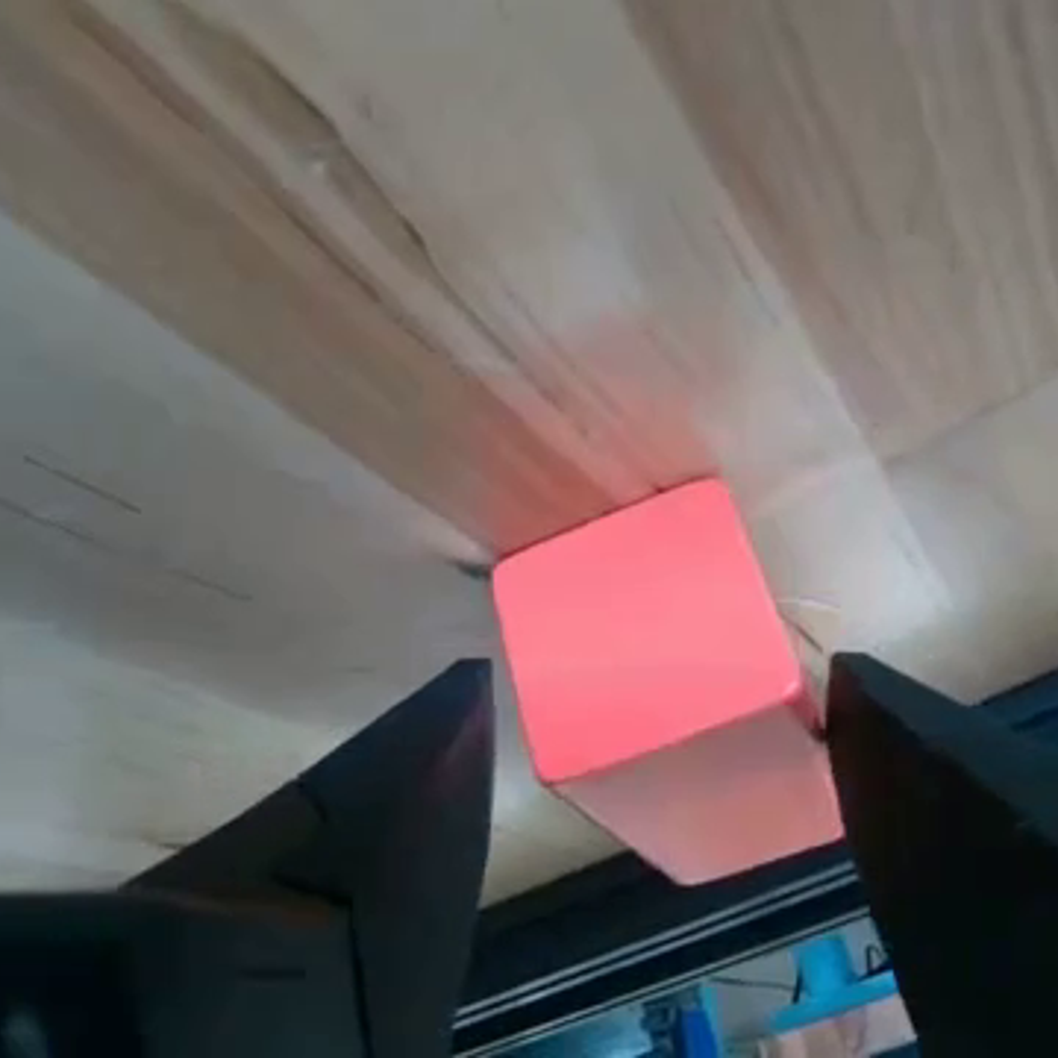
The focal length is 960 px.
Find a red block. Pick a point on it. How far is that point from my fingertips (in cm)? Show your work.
Where the fingertips would meet: at (673, 693), depth ≈ 10.9 cm
Red block: at (665, 703), depth ≈ 9.9 cm
Forward = object depth − fingertip depth = 9.9 − 10.9 = -1.0 cm
Right of the fingertips ≈ -0.2 cm
Down from the fingertips ≈ -0.1 cm
Distance = √(forward² + right² + down²) = √((-1.0)² + (-0.2)² + (-0.1)²) = 1.0 cm
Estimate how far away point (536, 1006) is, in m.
0.240
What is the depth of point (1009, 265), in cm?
9.7
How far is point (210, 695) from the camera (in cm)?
12.8
